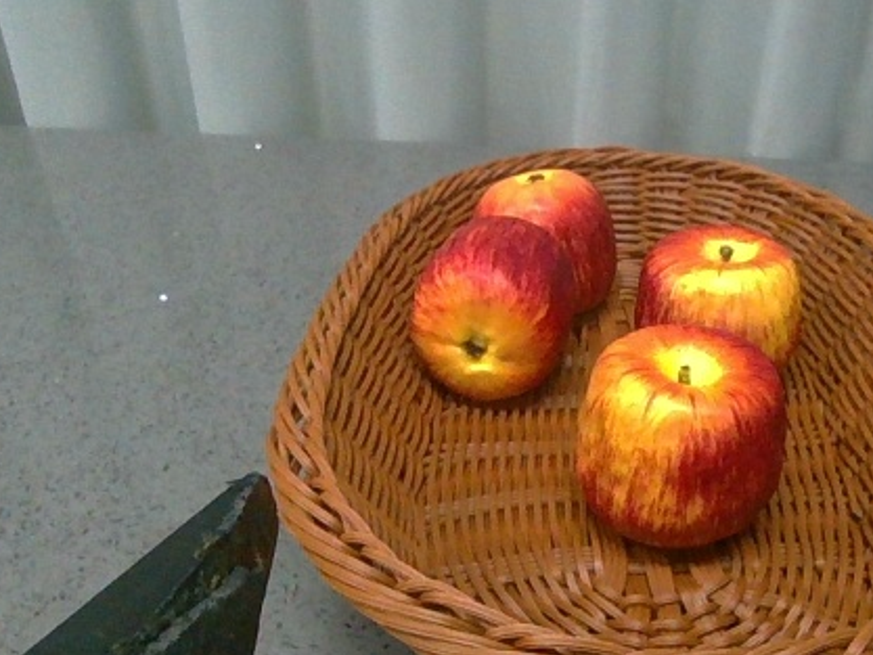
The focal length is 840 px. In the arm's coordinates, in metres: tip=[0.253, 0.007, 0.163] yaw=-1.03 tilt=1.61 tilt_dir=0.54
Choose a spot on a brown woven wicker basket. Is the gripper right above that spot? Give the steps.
Brown woven wicker basket: at (434, 503)
Spot straight below the gripper: below the image
Error right in the image ≈ -0.042 m
Error up in the image ≈ 0.152 m
Image right, in the arm's axes = (cos(yaw), sin(yaw)) = (cos(-1.03), sin(-1.03)) = (0.515, -0.857)
Image up, in the arm's axes = (-sin(yaw), cos(yaw)) = (0.857, 0.515)
Move = error right × image right + error up × image up = -0.042 × (0.515, -0.857) + 0.152 × (0.857, 0.515) = (0.109, 0.114) m
New position = tip + move = (0.253, 0.007) + (0.109, 0.114) = (0.362, 0.121) m
Length of the move = √(0.109² + 0.114²) = 0.158 m
Lined up (within 0.02 m)? 0.158 ≥ 0.02, so no
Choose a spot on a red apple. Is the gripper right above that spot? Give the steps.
Red apple: at (560, 199)
Spot straight below the gripper: below the image
Error right in the image ≈ 0.003 m
Error up in the image ≈ 0.278 m
Image right, in the arm's axes = (cos(yaw), sin(yaw)) = (cos(-1.03), sin(-1.03)) = (0.515, -0.857)
Image up, in the arm's axes = (-sin(yaw), cos(yaw)) = (0.857, 0.515)
Move = error right × image right + error up × image up = 0.003 × (0.515, -0.857) + 0.278 × (0.857, 0.515) = (0.240, 0.141) m
New position = tip + move = (0.253, 0.007) + (0.240, 0.141) = (0.493, 0.148) m
Length of the move = √(0.240² + 0.141²) = 0.278 m
Lined up (within 0.02 m)? 0.278 ≥ 0.02, so no
